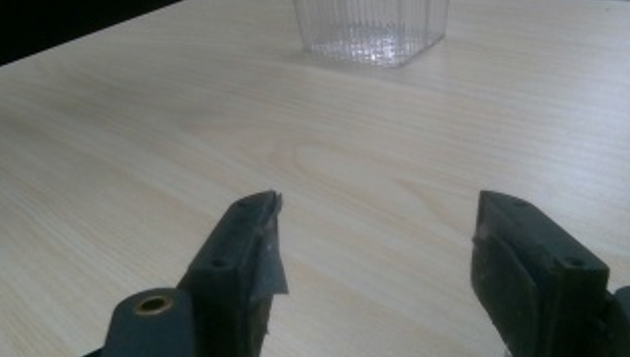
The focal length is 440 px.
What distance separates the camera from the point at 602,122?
24.4cm

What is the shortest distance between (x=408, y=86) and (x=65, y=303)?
0.24 metres

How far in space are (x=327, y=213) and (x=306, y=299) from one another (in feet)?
0.17

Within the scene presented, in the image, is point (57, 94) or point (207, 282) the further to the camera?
point (57, 94)

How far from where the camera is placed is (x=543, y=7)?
405 mm

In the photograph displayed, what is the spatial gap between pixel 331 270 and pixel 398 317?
3.6cm

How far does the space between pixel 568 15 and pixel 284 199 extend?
32.3 cm

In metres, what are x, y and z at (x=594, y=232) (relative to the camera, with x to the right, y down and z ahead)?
(0.120, 0.023, 0.181)

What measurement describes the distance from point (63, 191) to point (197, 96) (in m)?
0.12

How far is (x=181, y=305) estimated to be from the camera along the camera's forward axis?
0.07 metres

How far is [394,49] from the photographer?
0.33m

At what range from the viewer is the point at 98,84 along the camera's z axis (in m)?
0.38

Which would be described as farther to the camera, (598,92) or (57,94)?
(57,94)

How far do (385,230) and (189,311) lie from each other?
0.469 feet

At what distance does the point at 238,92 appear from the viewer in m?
0.34

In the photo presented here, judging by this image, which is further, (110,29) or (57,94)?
(110,29)

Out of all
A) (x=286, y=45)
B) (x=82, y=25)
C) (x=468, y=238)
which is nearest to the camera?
(x=468, y=238)

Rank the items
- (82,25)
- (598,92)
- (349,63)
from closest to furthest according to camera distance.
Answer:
(598,92) → (349,63) → (82,25)

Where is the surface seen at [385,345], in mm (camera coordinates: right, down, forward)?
(25, 59, 153)

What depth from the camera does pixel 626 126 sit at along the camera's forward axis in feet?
0.78

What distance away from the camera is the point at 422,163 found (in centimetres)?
23.6

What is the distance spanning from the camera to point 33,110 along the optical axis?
0.35 meters

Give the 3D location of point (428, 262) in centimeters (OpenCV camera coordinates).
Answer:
(4.7, 3.5, 18.0)
